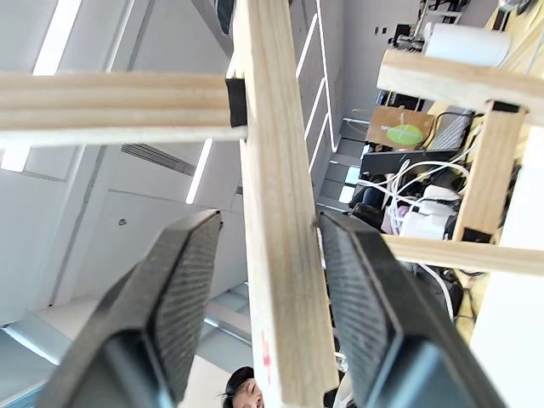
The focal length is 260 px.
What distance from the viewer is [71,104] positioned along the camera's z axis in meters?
0.092

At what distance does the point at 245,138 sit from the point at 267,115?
15 millimetres

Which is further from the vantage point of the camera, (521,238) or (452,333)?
(521,238)

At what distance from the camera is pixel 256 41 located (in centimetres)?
10.1

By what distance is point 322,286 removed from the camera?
0.095 meters

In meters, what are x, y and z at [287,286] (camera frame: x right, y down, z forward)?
(0.006, 0.026, 0.092)

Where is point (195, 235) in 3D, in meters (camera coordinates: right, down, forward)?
(-0.022, 0.007, 0.074)

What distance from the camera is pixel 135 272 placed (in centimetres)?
6.2

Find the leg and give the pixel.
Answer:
(280,256)

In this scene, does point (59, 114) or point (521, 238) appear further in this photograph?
point (521, 238)

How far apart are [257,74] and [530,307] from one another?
38.6 centimetres

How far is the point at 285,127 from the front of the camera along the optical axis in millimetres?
100

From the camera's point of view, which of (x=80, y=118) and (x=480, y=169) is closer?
(x=80, y=118)

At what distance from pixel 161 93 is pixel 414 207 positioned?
0.615 metres

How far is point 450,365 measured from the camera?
4.6cm

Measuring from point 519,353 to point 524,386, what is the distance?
0.117 ft

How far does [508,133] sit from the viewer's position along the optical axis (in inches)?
7.99

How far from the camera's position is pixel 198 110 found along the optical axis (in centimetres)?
10.5
